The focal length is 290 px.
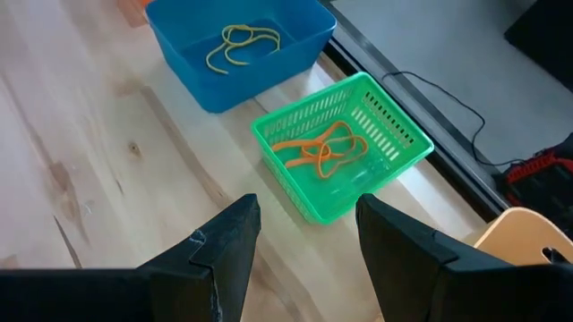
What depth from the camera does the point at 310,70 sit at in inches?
15.20

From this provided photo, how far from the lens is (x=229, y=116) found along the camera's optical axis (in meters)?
0.33

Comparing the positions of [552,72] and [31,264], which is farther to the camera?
[552,72]

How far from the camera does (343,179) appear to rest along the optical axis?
31.5 centimetres

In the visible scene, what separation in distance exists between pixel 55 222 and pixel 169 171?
4.01 inches

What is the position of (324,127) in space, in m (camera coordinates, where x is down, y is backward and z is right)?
(-0.036, -0.342, 0.047)

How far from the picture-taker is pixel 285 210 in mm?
291

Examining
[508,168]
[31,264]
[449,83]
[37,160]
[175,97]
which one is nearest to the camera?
[31,264]

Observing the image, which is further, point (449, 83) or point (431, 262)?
point (449, 83)

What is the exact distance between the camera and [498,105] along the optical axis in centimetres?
169.2

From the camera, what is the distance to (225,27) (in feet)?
1.27

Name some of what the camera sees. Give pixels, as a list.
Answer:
- orange band (323, 153)

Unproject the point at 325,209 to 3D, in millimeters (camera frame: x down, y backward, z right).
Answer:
(52, -296, 41)

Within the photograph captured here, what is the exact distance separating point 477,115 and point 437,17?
33.73 inches

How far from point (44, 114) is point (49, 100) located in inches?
0.72

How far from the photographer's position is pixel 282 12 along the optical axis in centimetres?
40.3

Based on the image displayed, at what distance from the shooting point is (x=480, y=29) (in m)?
2.05

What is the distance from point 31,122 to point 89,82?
68mm
